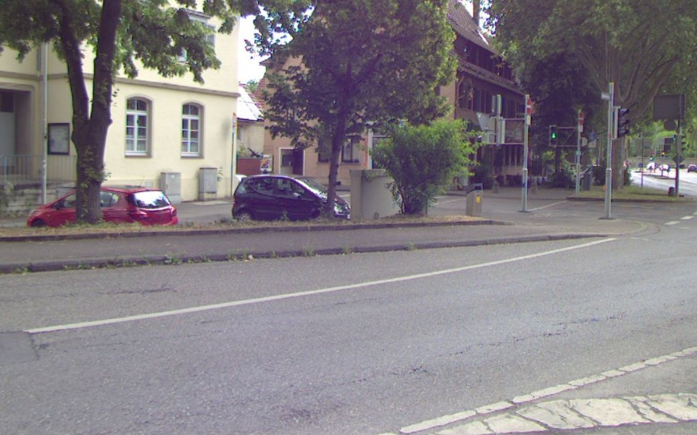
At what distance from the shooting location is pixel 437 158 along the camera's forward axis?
52.5 feet

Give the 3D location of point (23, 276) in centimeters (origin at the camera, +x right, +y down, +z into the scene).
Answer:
(-386, 67, 782)

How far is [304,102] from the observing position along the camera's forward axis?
1558 centimetres

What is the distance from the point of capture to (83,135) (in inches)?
497

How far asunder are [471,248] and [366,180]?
6.12 metres

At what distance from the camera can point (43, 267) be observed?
8.33m

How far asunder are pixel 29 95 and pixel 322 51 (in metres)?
14.4

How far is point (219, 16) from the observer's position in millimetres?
12597

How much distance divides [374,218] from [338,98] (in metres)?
2.61

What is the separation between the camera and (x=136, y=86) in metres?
24.6

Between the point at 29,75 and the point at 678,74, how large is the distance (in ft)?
120

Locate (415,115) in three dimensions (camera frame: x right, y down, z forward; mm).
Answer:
(1392, -2066, 13698)

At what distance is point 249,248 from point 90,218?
4.02 m

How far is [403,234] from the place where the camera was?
12.0 metres

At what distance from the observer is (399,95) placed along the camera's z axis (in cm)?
1389

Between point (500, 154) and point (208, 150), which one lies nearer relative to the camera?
point (208, 150)

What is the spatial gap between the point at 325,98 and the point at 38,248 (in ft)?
24.3

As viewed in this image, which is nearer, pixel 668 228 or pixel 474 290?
pixel 474 290

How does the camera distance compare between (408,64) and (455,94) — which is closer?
(408,64)

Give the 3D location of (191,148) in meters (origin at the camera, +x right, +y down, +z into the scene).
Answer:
(-6.59, -2.77, 27.39)

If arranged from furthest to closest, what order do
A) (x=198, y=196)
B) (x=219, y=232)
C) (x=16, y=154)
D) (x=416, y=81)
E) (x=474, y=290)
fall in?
(x=198, y=196) > (x=16, y=154) > (x=416, y=81) > (x=219, y=232) > (x=474, y=290)

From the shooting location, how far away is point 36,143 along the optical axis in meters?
24.1

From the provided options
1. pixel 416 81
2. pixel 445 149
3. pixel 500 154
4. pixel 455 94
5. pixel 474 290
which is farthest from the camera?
pixel 500 154
